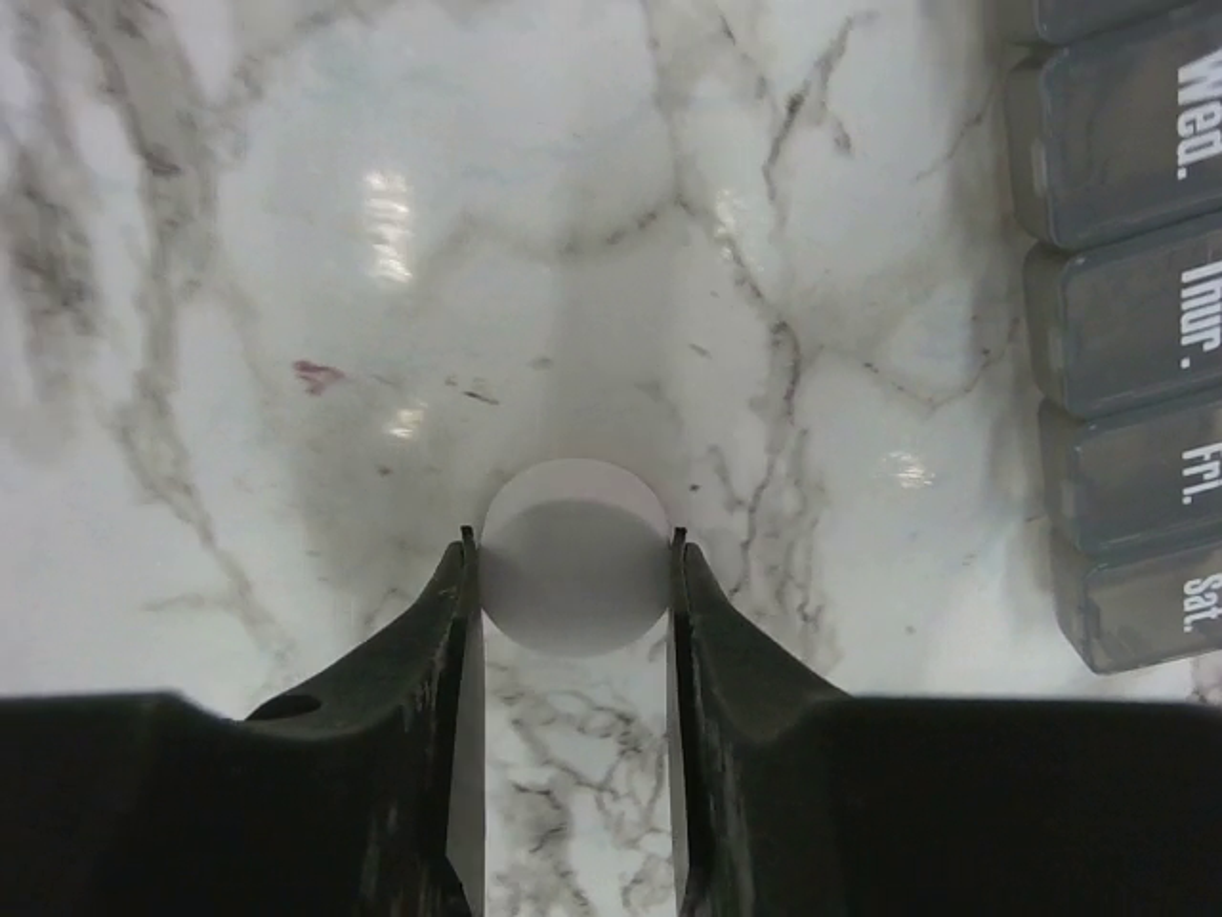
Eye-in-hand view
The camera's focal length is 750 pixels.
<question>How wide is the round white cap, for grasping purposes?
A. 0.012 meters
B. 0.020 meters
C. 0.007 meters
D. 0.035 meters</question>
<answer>D.</answer>
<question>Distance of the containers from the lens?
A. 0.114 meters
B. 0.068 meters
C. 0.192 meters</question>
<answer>A.</answer>
